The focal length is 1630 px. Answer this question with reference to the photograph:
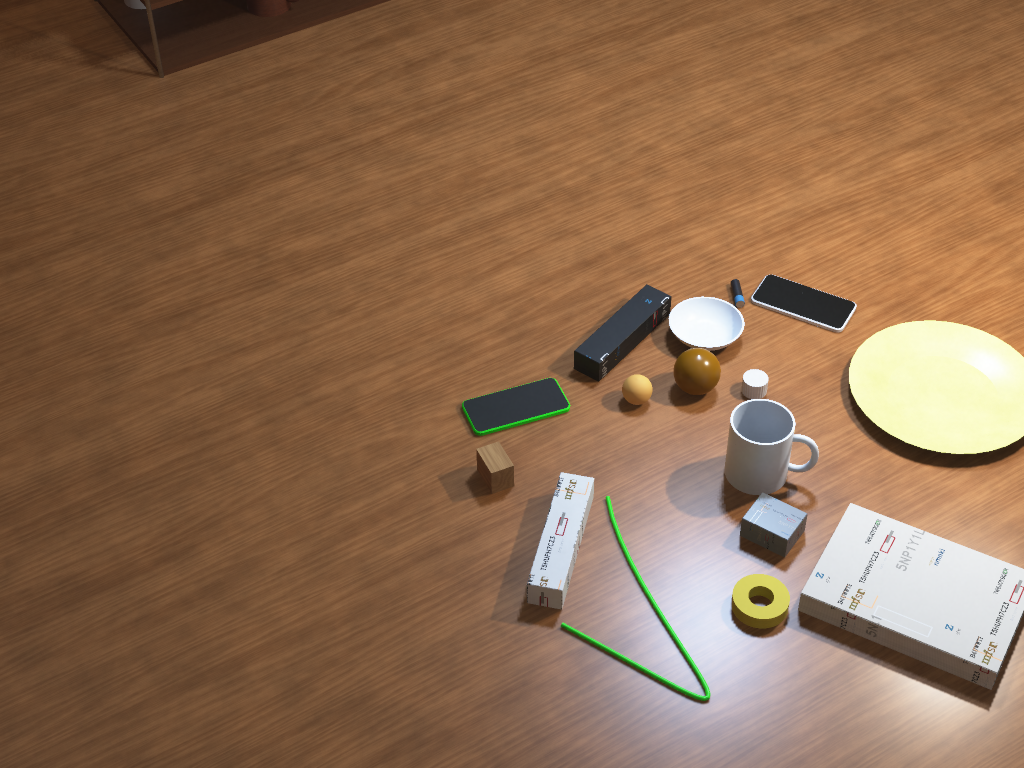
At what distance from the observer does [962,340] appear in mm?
2370

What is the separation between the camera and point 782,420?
217.3 cm

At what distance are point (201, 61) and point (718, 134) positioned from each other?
3.073 ft

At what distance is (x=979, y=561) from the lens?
6.723 ft

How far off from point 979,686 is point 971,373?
544mm

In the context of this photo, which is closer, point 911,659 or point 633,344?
point 911,659

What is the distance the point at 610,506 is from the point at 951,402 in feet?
1.720

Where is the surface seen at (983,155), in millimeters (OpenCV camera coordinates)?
(784, -380, 2713)

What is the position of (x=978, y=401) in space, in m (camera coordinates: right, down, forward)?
(0.657, 0.025, 2.295)

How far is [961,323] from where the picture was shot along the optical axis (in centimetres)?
241.7

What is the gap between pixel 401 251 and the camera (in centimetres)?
255.0

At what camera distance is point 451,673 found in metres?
1.977

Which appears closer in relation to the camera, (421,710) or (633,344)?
(421,710)

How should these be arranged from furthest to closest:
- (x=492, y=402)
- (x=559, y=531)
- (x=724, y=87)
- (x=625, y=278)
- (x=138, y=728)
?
(x=724, y=87) > (x=625, y=278) > (x=492, y=402) > (x=559, y=531) > (x=138, y=728)

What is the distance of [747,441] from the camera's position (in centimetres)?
211.6

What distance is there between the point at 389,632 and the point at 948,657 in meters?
0.679

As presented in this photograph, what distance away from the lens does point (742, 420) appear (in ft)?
7.176
